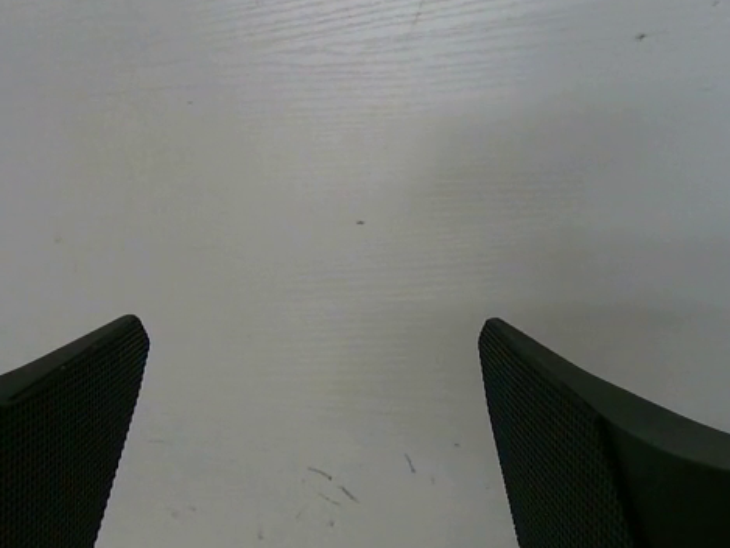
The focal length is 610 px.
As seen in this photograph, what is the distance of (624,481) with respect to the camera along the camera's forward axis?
78mm

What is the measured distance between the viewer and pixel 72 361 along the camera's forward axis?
107 mm

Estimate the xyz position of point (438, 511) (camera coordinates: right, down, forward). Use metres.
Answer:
(0.044, 0.143, 0.371)

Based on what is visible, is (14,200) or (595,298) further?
(14,200)

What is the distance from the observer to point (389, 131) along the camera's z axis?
0.32m

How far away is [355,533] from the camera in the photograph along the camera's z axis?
0.39 m

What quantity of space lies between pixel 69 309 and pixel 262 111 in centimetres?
19.3

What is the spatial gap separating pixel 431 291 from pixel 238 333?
0.12 m

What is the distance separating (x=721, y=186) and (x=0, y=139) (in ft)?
1.36

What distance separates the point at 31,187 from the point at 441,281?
0.27m

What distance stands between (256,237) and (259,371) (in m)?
0.08

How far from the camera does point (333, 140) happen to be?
32.8cm

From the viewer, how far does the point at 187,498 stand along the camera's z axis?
1.365ft

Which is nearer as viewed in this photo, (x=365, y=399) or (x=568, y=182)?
(x=568, y=182)

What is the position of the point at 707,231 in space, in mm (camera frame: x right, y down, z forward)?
(164, -21, 297)

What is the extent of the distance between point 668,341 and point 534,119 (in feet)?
0.43

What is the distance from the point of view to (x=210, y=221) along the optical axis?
357 mm

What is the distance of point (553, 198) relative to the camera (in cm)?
31.0

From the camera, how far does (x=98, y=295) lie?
1.279 feet

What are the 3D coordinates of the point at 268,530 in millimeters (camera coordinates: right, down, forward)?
(-64, 171, 406)
